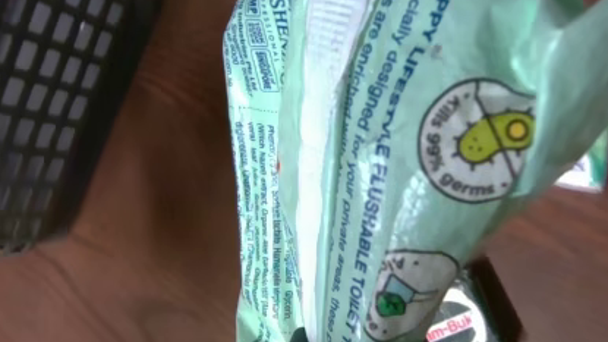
Q: Which way should the green packet @ <431, 75> slide to get farther from the centre of the photo, right or left?
A. left
B. right
A: B. right
Q: If this photo were flipped top-to-bottom, on which side of centre would the green packet @ <431, 75> be: left or right?
A. left
B. right
A: B. right
